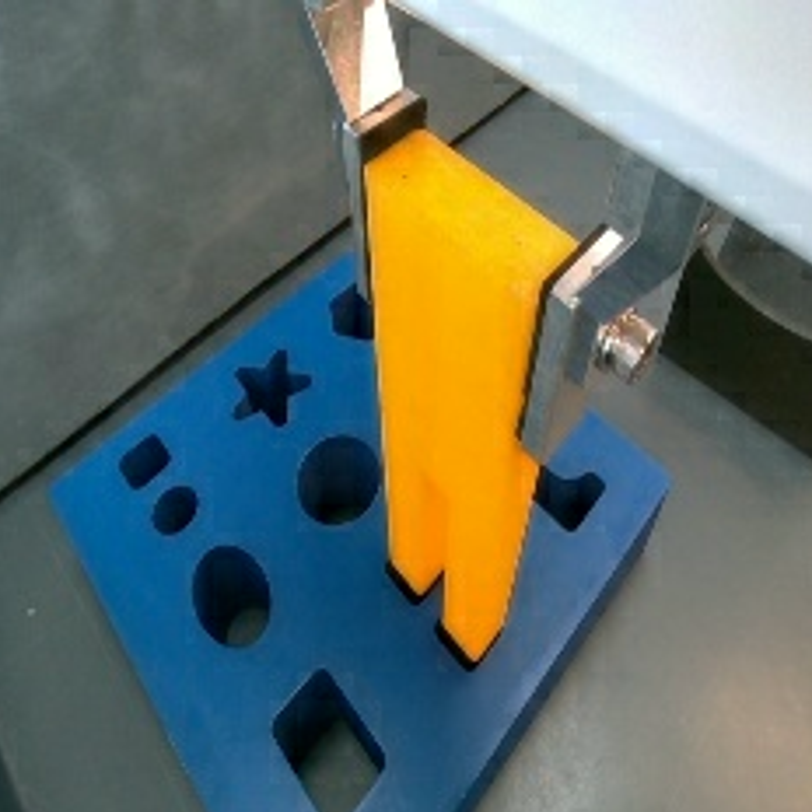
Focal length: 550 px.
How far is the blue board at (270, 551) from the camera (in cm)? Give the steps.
Real span ≈ 24.3 cm
Edges: (106, 442), (526, 722)
Span in pixels = √((526 − 106)² + (722 − 442)²) = 505 px
Distance from the camera = focal length × real span / span in pixels = 550 × 24.3 / 505 = 26.5 cm
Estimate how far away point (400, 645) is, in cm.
23.9
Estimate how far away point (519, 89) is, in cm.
55.1
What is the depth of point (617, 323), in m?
0.113
